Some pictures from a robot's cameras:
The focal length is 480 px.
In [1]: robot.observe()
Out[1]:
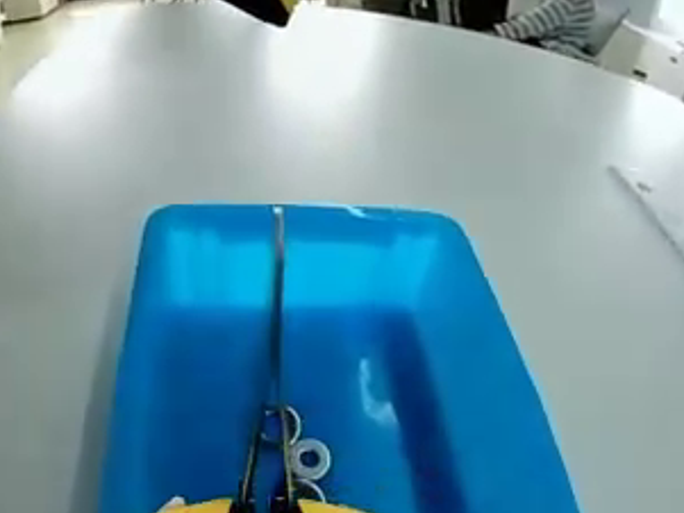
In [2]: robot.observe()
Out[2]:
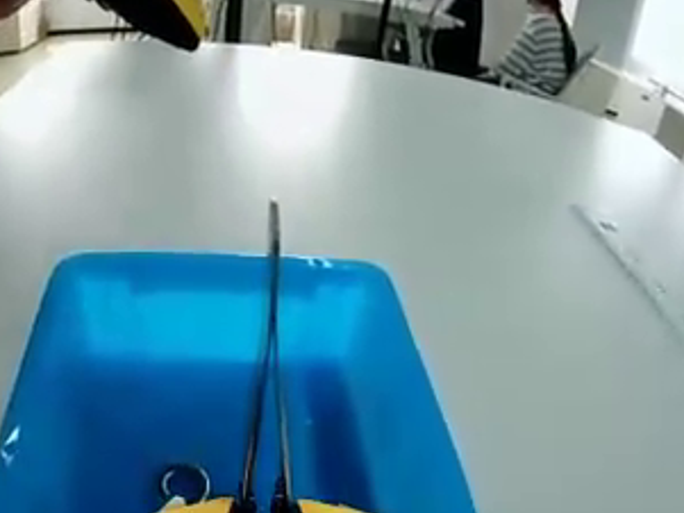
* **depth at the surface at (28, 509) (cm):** 9.5
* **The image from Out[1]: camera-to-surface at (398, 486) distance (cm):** 15.6
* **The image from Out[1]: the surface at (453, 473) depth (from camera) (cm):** 15.8
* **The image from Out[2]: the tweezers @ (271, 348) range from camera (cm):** 18.9
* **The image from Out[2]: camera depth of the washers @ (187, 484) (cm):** 14.4
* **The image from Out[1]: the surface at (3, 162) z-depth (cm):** 26.8
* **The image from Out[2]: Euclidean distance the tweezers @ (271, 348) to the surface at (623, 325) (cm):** 24.2
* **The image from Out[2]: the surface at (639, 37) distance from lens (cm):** 360.2
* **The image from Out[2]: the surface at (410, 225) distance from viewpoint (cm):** 32.2
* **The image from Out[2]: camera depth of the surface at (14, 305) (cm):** 19.1
